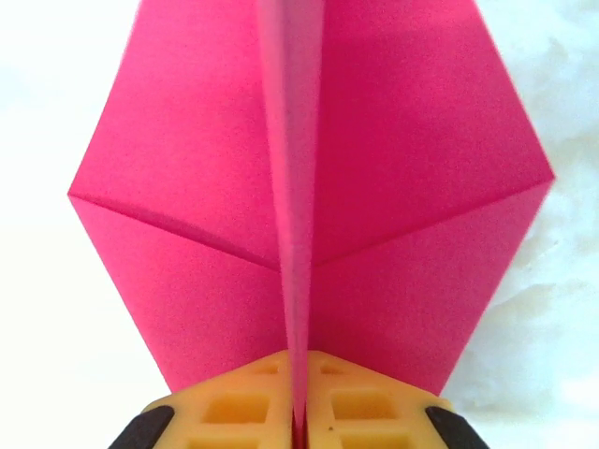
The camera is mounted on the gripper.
Input: Estimate the real-world distance between the spot at x=70, y=260 and the paper plane at x=393, y=188. In metres, please. Just the number.
Output: 0.082
Input: Estimate the distance that separates the spot at x=151, y=427 and the spot at x=362, y=416. In metres, please. Just the number.
Output: 0.038
Input: Is the spot at x=151, y=427 further away from the camera than the spot at x=68, y=210?
Output: no
Input: From where this photo was taken, how far away is the spot at x=197, y=123 in metres? Just the number.
Output: 0.072
Input: depth of the paper plane at x=393, y=188
In metres, please. Just the number.
Output: 0.076
Input: What distance is there between the spot at x=373, y=46 and the spot at x=68, y=210 in metres? Just the number.
Output: 0.081
Input: depth of the spot at x=70, y=260
In metres, please. Just the number.
Output: 0.094
Input: I want to know how far the spot at x=373, y=46 is from the camera. In metres, please. Just the number.
Output: 0.070
